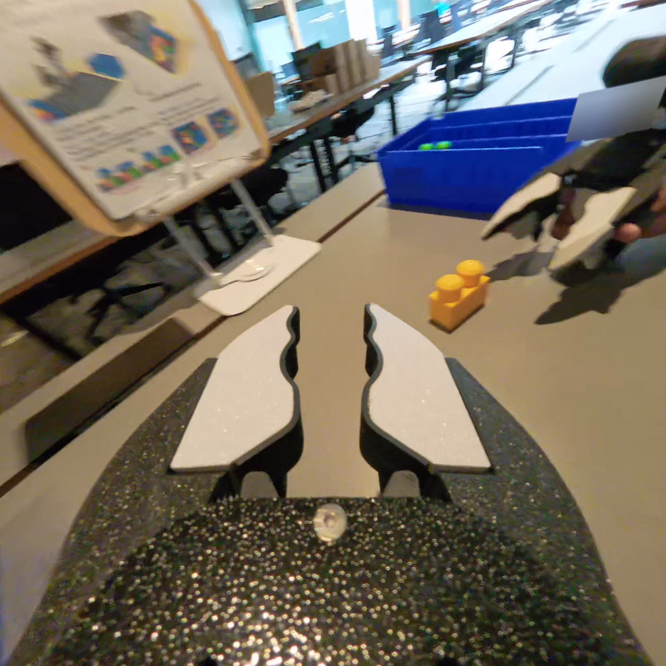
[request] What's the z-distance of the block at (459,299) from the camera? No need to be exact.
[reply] 0.31 m
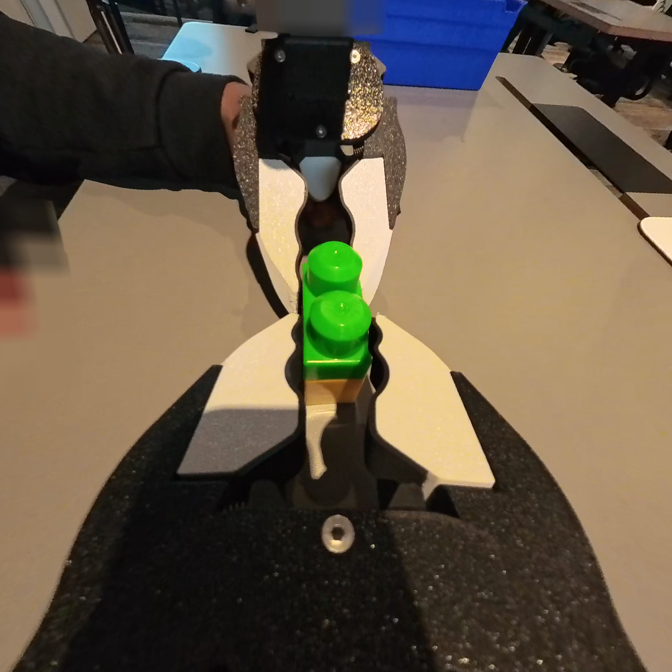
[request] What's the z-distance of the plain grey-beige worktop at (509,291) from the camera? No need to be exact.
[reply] 0.24 m
